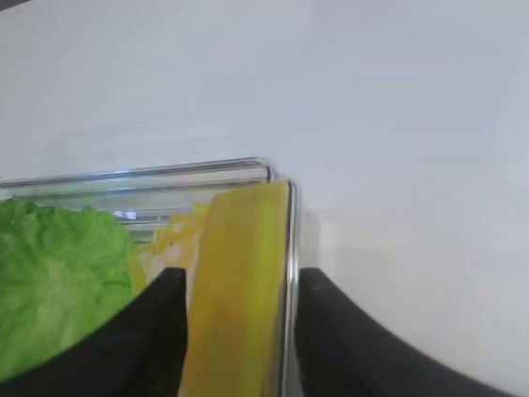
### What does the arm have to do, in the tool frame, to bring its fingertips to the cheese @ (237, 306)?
Measured from the fingertips in the gripper's frame, the cheese @ (237, 306) lies 1 mm to the left, 29 mm down and 42 mm forward.

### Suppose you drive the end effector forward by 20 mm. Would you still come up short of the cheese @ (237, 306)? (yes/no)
yes

